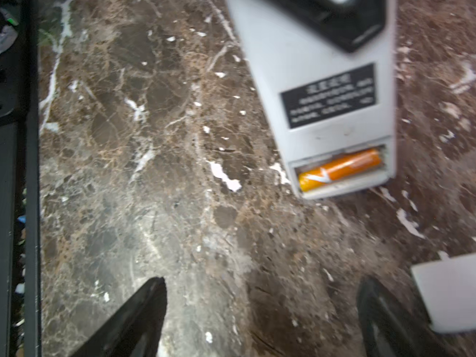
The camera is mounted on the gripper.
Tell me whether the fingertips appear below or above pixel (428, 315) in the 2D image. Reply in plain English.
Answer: In the 2D image, the fingertips are above pixel (428, 315).
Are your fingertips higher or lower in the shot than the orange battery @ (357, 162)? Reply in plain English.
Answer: In the shot, the fingertips appear lower than the orange battery @ (357, 162).
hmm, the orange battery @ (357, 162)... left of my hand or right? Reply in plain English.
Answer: With the gripper as reference, the orange battery @ (357, 162) sits to the right.
